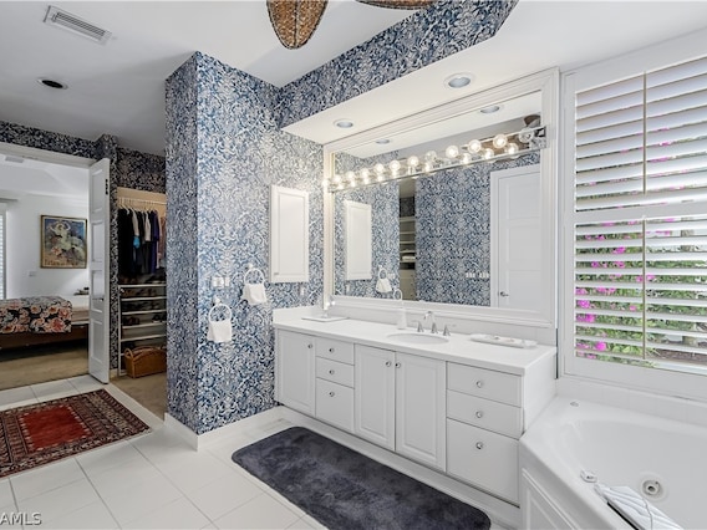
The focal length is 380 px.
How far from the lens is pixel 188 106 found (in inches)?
110

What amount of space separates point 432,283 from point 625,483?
4.98 ft

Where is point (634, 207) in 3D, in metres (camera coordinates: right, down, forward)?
(1.48, -0.30, 2.03)

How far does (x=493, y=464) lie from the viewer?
1.91 m

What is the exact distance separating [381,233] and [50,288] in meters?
7.77

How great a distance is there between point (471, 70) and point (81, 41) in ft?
8.32

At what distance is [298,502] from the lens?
2086 mm

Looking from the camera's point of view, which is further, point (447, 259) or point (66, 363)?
point (66, 363)

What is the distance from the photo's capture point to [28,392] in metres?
3.87

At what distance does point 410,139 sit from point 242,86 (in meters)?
1.36

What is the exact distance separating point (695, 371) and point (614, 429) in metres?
0.47

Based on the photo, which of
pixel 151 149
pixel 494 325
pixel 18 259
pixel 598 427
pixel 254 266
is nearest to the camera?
pixel 598 427

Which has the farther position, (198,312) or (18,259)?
(18,259)

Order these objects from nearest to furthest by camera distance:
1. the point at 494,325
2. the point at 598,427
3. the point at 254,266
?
the point at 598,427, the point at 494,325, the point at 254,266

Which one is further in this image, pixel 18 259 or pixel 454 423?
pixel 18 259

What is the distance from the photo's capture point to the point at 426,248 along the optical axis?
2853 mm

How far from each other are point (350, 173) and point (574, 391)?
90.6 inches

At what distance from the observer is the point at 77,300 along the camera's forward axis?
7.74 m

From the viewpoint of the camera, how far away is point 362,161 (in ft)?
10.9

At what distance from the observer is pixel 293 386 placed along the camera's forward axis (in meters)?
3.01

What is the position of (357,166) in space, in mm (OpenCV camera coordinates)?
(38, -868, 3369)

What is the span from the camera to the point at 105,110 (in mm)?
3647

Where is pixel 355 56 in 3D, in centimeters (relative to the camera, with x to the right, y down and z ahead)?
(1, -141, 260)
